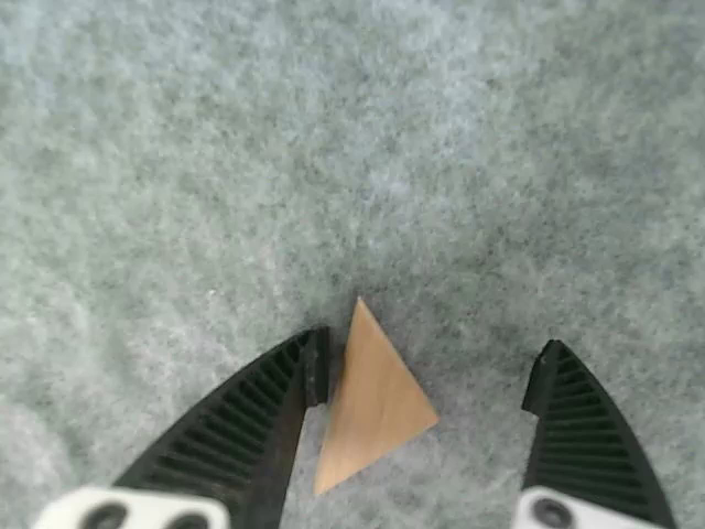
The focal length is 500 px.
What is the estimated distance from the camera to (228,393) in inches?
3.81

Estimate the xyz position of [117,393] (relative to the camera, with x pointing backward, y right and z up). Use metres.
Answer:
(-0.117, -0.053, -0.032)

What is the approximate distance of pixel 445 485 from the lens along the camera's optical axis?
13.1 cm

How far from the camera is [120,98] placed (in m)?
0.104

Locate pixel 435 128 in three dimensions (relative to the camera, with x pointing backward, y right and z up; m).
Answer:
(-0.111, 0.020, 0.029)

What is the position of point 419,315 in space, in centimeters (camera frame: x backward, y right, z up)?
(-12.0, 1.7, -1.4)

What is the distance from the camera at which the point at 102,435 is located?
0.389 ft

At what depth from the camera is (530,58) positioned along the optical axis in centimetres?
11.0

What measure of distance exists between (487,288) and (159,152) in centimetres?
8.1

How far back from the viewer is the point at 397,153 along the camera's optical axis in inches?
4.40

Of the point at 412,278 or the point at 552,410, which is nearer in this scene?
the point at 552,410

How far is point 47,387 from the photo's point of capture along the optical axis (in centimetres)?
11.5

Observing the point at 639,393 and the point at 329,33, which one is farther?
the point at 639,393

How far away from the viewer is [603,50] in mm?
111

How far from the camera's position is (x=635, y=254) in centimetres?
12.2

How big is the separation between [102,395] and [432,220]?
8.6cm

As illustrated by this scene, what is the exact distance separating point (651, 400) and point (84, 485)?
0.472 ft

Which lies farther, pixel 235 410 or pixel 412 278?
pixel 412 278

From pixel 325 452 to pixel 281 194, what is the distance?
0.061 m

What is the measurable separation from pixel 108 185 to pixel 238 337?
0.044 metres

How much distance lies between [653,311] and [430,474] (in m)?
0.070
